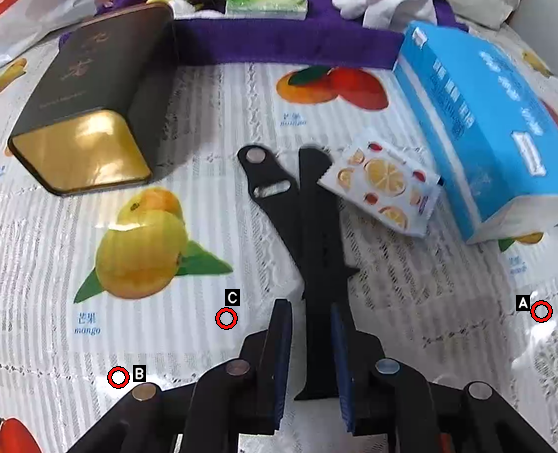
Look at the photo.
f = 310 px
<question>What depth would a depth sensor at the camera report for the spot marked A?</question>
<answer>Estimated at 134 mm.</answer>
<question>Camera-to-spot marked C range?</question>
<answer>134 mm, roughly.</answer>
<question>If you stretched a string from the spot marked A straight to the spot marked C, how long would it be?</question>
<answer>About 189 mm, straight-line.</answer>
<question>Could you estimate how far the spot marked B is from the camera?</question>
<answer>That's 118 mm.</answer>
